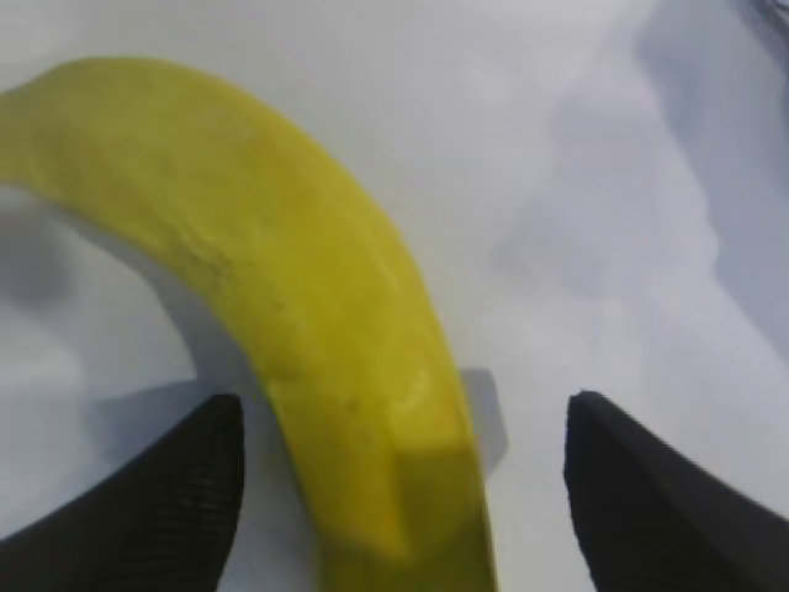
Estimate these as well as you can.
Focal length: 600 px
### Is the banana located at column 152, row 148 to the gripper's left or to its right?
Should be left.

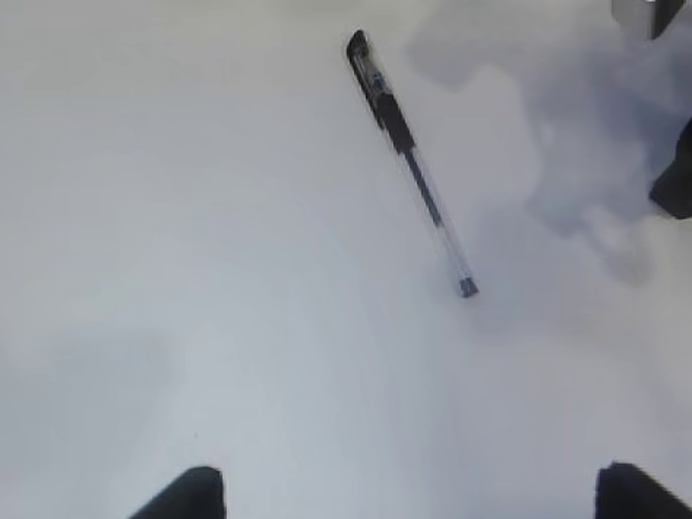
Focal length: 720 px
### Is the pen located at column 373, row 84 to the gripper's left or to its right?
Should be left.

